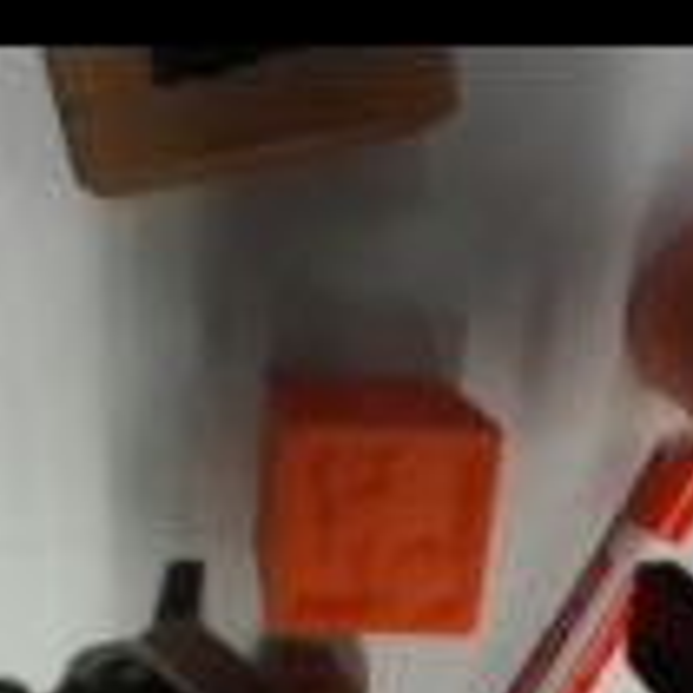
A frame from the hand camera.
> Distance of pixel (247, 491) from the lens?
Roughly 0.239 m from the viewpoint.
> Distance of pixel (504, 89) from the lens?
Roughly 0.235 m from the viewpoint.
> Distance of the small orange-red plastic cube located at (379, 504) from the lens?
Roughly 0.193 m from the viewpoint.
